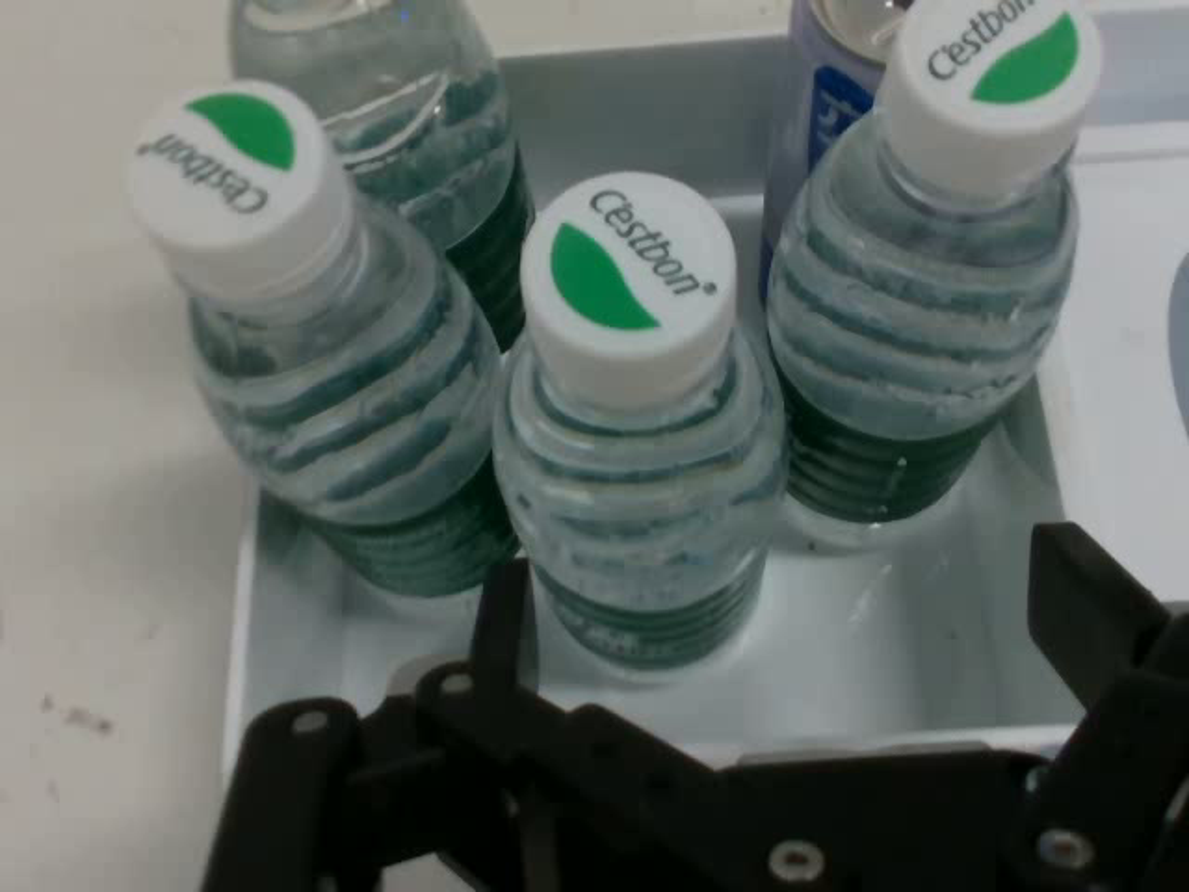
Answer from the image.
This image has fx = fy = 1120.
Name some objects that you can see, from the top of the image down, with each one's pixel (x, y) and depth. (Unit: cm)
blue beverage can: [831, 75]; 25.2 cm
clear plastic water bottle: [411, 95]; 23.4 cm
clear plastic water bottle: [920, 277]; 20.5 cm
clear plastic water bottle: [352, 370]; 20.3 cm
clear plastic water bottle: [641, 461]; 18.8 cm
white plastic tray: [926, 640]; 32.7 cm

